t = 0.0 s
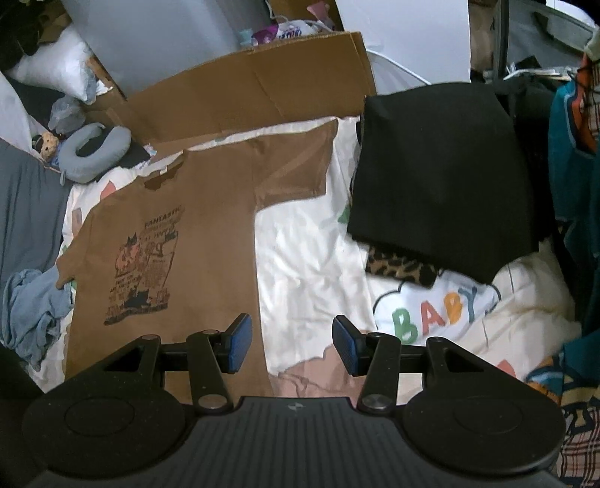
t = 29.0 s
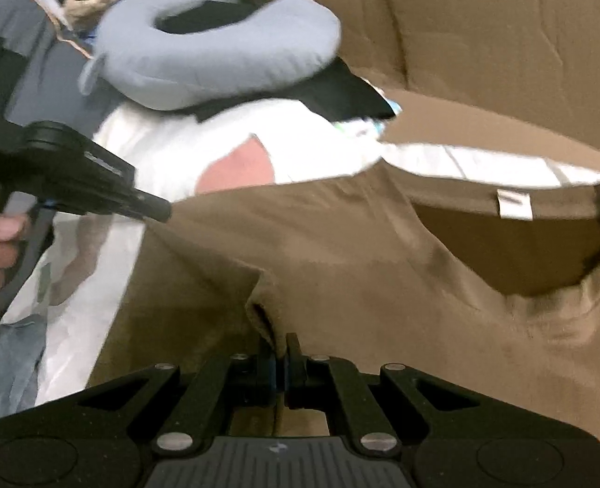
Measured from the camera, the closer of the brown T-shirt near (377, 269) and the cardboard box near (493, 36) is the brown T-shirt.
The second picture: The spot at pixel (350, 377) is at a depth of 8.3 cm.
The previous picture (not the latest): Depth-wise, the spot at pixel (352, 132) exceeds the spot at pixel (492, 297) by 21.3 cm.
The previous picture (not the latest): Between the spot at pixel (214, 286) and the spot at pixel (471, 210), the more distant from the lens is the spot at pixel (214, 286).
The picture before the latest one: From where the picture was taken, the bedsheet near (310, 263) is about 40.2 cm away.
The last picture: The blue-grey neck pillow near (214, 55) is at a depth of 27.6 cm.
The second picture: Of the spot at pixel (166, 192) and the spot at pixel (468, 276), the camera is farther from the spot at pixel (166, 192).
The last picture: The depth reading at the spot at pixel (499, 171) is 23.9 cm.
